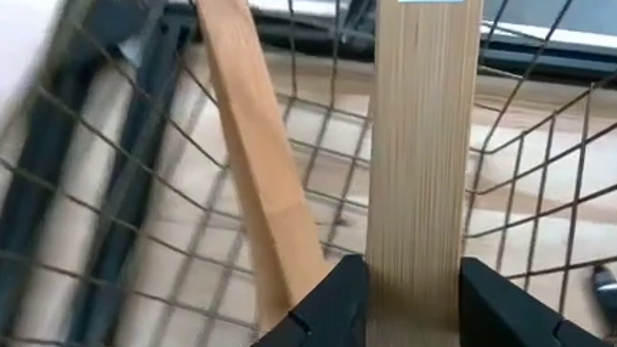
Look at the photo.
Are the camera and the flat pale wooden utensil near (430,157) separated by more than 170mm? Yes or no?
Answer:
No.
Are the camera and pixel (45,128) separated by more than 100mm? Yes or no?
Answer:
Yes.
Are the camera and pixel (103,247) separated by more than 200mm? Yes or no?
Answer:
Yes.
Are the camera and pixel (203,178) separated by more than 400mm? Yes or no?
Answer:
No.
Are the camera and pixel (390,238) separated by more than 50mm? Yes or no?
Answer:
Yes.
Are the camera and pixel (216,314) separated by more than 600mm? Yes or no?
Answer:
No.
